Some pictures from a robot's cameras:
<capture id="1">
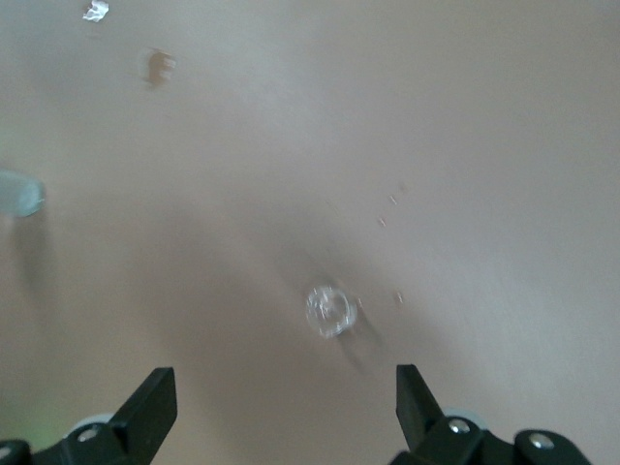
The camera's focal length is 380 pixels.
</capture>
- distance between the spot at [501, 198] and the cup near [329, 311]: 24.2 centimetres
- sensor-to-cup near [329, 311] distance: 46.9 centimetres
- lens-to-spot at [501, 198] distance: 42.6 centimetres
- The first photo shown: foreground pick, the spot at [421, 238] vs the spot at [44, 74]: The spot at [421, 238]
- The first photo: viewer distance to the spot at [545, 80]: 43.0 centimetres
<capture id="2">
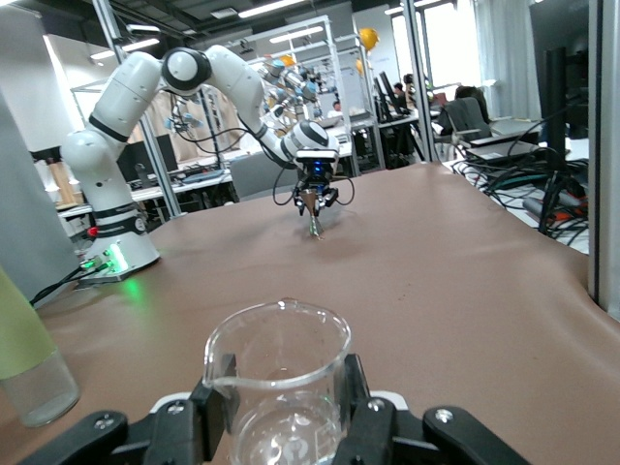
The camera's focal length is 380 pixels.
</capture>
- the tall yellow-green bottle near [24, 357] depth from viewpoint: 48.3 centimetres
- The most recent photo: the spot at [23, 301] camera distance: 49.3 centimetres
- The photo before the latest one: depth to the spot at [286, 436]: 46.0 centimetres
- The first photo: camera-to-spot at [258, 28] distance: 58.1 centimetres
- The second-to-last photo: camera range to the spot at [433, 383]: 41.7 centimetres
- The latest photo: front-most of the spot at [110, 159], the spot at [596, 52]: The spot at [596, 52]
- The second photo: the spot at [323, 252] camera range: 87.2 centimetres
